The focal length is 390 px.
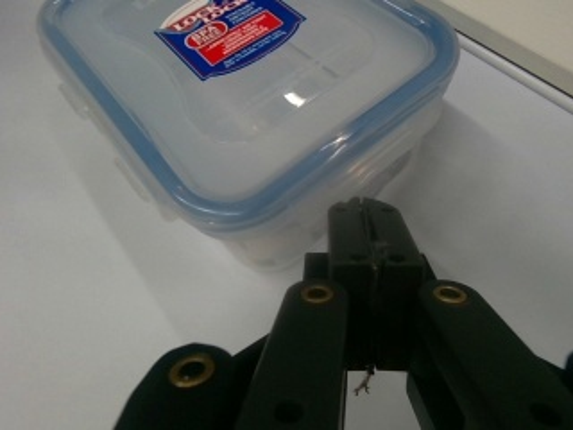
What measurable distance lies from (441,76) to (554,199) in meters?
0.066

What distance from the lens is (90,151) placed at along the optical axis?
0.173m

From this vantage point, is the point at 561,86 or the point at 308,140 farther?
the point at 561,86

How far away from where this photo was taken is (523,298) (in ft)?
0.373

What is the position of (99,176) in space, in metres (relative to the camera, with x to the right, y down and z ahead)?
(-0.076, -0.016, 0.165)

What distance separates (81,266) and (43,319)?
20 millimetres

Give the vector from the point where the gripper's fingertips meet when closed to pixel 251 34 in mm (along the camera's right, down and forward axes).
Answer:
(-29, -58, 2)

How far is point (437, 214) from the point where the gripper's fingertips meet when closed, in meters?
0.040

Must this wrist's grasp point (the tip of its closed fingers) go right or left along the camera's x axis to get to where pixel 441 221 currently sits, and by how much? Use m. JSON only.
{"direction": "right", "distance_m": 0.035}

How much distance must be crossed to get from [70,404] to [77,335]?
2.1 centimetres

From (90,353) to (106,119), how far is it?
0.074m

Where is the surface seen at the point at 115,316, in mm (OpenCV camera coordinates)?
(-56, 34, 134)

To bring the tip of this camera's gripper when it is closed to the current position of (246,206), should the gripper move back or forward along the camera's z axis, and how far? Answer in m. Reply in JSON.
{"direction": "back", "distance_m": 0.021}

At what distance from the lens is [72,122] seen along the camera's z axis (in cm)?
18.3

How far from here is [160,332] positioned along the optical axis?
12.9 cm

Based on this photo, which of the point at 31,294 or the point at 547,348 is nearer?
the point at 547,348

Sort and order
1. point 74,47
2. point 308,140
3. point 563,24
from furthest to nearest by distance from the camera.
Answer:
1. point 563,24
2. point 74,47
3. point 308,140

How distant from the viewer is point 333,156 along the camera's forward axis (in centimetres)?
9.5

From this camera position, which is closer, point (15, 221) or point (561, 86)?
point (561, 86)

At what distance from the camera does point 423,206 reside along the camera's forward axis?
13.4 centimetres

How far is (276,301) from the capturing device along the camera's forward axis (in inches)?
5.00

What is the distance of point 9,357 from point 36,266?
0.032 meters

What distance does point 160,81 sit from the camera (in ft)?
0.367

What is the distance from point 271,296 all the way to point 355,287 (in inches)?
2.42

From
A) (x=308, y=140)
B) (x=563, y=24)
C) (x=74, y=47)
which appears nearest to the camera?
(x=308, y=140)

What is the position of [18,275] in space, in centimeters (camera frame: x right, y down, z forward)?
(-9.6, 2.2, 14.9)

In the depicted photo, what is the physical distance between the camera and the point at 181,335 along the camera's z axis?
127 mm
